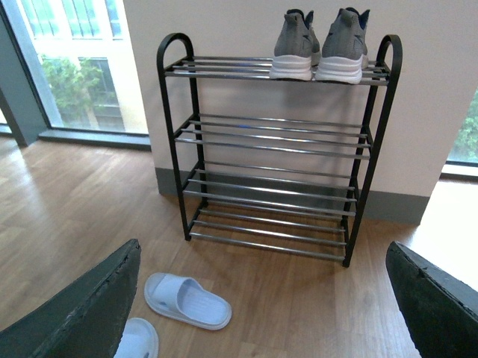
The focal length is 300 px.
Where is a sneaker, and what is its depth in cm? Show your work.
Pixel: (344, 59)
Edge pixels: (325, 42), (366, 48)
Apparent span = √((366 - 325)² + (48 - 42)²) = 41 px
Real span ≈ 7.7 cm
Distance from the camera = focal length · real span / apparent span = 300 · 7.7 / 41 = 56.3 cm
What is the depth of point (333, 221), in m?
1.00
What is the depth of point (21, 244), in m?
0.96
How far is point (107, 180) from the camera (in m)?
1.28
